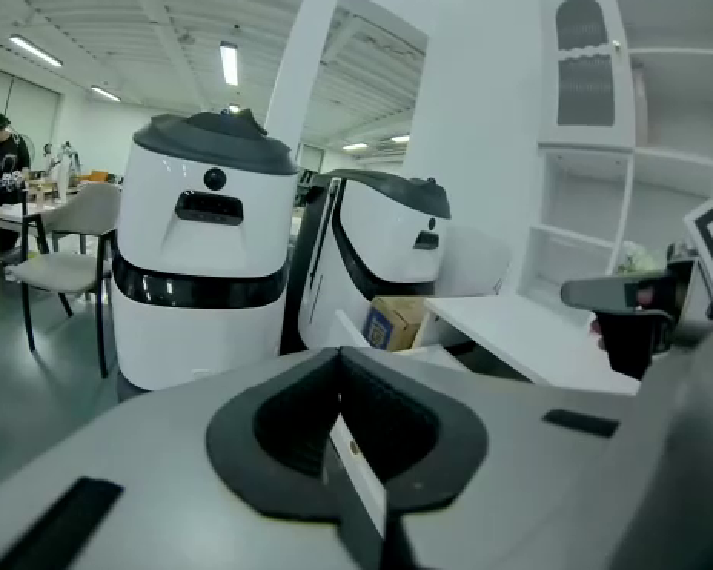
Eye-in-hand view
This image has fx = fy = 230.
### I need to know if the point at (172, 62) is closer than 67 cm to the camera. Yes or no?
no

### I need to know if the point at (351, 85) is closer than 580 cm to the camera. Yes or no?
yes

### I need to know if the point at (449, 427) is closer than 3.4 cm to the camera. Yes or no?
no

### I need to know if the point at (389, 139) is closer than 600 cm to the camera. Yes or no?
yes

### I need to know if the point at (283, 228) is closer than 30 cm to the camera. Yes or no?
no

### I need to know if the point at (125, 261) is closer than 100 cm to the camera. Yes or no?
yes

